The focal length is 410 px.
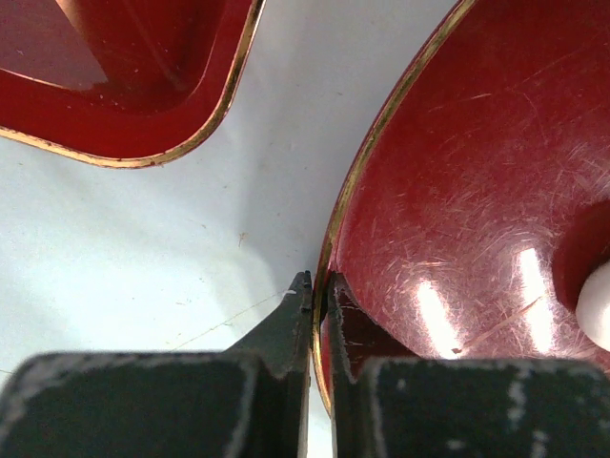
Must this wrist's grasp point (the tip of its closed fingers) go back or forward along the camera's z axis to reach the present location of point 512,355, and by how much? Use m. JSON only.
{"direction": "forward", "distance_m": 0.030}

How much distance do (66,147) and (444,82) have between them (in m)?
0.104

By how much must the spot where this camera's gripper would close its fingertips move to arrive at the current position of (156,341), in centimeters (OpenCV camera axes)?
(-6.5, 2.5, 1.6)

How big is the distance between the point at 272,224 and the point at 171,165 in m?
0.037

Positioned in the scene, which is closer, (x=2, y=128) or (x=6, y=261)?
(x=2, y=128)

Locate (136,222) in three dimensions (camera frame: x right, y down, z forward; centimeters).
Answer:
(-5.5, -0.2, 13.8)

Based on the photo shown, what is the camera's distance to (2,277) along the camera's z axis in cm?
14.4

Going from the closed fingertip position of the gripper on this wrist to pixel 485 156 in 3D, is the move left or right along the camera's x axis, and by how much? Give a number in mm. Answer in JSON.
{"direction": "right", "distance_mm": 54}

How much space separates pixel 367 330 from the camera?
0.091m

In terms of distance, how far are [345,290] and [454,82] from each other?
0.070 meters

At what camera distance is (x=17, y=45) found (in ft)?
0.352

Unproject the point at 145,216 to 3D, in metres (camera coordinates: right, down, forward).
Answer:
(-0.052, -0.004, 0.136)

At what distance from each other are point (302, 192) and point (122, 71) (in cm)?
6.2

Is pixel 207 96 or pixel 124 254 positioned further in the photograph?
pixel 124 254

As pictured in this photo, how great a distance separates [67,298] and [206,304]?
0.160 ft

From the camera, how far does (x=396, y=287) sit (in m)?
0.157

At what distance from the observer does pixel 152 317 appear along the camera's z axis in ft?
0.522

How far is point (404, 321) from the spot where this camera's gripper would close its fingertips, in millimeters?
43

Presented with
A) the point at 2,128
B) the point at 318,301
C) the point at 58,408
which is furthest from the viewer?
the point at 318,301

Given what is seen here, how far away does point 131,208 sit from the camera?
0.135 metres

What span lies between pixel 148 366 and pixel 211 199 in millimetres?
104

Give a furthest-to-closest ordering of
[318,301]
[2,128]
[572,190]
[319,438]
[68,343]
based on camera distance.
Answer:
[319,438] → [68,343] → [572,190] → [318,301] → [2,128]

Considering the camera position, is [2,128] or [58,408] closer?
[58,408]

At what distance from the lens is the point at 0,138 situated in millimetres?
120

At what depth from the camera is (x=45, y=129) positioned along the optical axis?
0.337ft

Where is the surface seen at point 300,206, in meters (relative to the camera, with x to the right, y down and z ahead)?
(-0.001, -0.008, 0.139)

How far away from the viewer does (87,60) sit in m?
0.110
